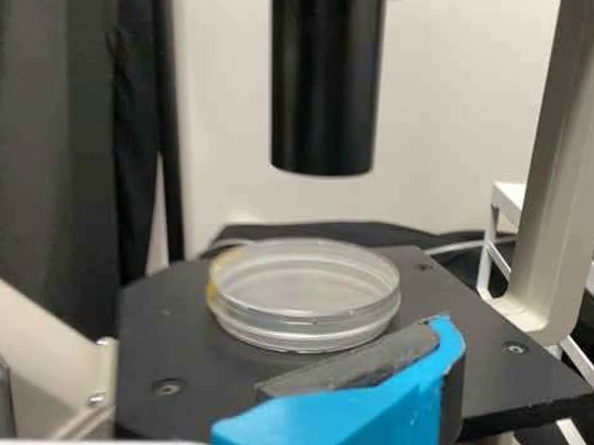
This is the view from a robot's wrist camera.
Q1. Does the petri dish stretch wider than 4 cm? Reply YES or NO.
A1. YES

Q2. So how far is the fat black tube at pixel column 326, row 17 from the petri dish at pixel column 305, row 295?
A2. about 11.9 cm

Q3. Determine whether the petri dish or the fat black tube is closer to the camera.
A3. the fat black tube

